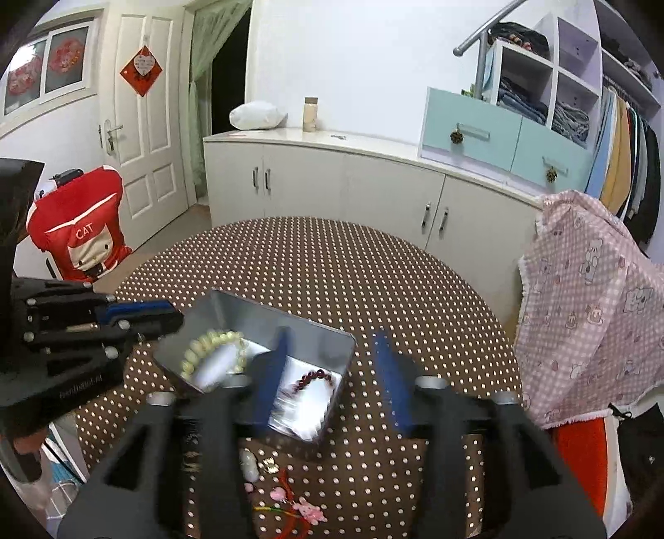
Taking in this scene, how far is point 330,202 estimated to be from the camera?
39.68 inches

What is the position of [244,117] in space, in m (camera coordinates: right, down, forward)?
(-0.476, -0.840, 1.166)

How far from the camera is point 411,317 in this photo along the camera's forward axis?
0.989 feet

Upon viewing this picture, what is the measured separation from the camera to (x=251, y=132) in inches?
45.43

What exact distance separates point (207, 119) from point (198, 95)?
0.29 m

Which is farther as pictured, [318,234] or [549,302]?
[549,302]

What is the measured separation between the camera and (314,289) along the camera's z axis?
33.1 cm

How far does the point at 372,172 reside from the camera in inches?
34.62

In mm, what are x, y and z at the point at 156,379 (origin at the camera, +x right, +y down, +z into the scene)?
(-176, 110, 196)

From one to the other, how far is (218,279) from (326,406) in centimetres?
22.4

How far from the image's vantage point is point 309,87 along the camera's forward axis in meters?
1.18

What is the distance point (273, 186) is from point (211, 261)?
79.2 cm

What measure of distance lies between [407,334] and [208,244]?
33.9cm

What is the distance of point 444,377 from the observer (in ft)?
0.76

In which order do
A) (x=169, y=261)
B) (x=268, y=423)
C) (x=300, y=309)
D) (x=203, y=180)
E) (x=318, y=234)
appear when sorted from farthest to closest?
(x=203, y=180) > (x=318, y=234) > (x=169, y=261) > (x=300, y=309) > (x=268, y=423)

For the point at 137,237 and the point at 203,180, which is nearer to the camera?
the point at 137,237

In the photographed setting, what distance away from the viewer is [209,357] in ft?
0.72
